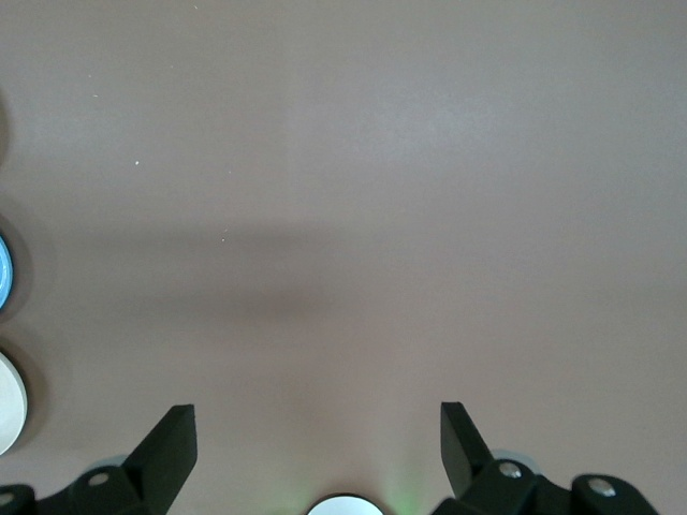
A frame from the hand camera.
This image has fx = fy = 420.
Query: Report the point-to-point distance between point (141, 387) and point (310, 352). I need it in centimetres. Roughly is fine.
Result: 28
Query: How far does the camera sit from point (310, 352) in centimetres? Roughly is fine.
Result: 64
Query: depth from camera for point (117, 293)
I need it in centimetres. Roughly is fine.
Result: 62
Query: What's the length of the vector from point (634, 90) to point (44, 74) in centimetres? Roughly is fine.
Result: 79
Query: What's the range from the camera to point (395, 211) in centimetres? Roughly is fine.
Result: 59
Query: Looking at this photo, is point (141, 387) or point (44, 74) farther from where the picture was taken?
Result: point (141, 387)
